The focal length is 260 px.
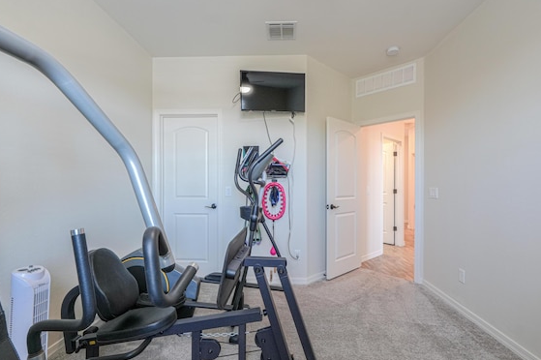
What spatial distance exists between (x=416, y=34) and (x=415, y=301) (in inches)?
110

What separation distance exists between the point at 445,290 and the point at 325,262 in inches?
52.3

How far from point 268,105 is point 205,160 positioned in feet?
3.50

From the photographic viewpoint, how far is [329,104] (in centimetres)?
350

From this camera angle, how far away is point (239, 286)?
2.02 metres

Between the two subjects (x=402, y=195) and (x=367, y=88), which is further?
(x=402, y=195)

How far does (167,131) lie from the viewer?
134 inches

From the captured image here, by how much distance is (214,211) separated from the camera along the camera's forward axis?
3.36m

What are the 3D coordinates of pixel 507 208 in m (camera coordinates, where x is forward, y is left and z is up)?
(1.94, -1.84, -0.22)

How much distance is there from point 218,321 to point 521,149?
2.39 meters

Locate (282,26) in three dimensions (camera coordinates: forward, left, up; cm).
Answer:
(264, -12, 154)

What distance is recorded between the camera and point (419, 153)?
3.08 m

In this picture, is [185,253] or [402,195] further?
[402,195]

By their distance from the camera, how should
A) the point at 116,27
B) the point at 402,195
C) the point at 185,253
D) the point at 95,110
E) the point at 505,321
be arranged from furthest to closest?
the point at 402,195
the point at 185,253
the point at 116,27
the point at 505,321
the point at 95,110

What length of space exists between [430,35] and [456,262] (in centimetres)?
235

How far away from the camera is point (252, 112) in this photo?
3.27 meters

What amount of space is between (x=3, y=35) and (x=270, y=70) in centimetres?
268

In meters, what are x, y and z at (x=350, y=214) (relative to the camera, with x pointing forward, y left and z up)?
(3.55, -1.12, -0.48)

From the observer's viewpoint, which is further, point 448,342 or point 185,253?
point 185,253

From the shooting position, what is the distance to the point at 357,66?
11.1ft

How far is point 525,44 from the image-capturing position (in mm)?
1804

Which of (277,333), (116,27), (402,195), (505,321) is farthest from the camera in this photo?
(402,195)

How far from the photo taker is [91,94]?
7.61ft
